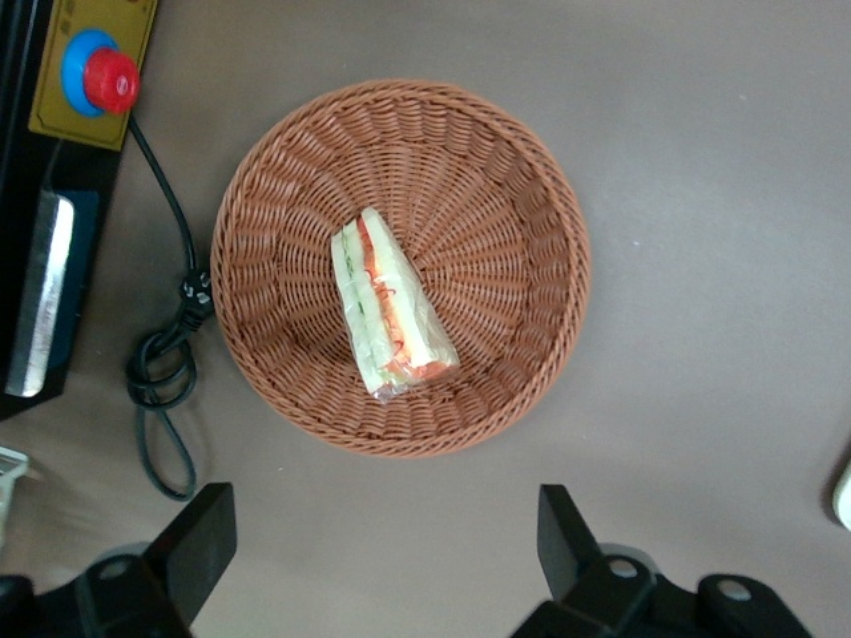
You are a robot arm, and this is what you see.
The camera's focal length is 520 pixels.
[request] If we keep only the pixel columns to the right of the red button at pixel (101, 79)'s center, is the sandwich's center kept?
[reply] yes
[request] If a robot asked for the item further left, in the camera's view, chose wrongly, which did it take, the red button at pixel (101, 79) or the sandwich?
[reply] the sandwich
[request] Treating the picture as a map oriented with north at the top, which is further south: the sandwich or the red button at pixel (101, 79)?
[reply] the sandwich
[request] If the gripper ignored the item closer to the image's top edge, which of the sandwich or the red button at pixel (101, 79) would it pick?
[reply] the sandwich
